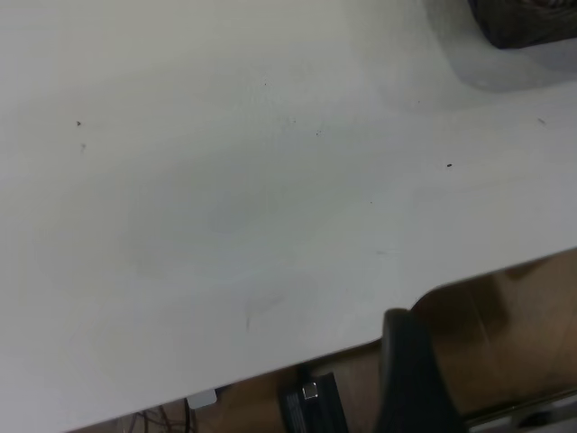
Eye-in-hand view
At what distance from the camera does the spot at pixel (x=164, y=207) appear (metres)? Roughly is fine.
0.43 metres.
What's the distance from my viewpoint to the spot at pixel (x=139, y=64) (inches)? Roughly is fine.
18 inches.
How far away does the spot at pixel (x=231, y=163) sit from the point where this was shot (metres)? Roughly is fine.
0.44 metres.
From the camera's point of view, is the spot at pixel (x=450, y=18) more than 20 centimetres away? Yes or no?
Yes.
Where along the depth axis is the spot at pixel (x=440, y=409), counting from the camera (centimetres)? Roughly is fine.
9 centimetres.
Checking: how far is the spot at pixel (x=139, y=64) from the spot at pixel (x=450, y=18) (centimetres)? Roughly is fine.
26 centimetres.
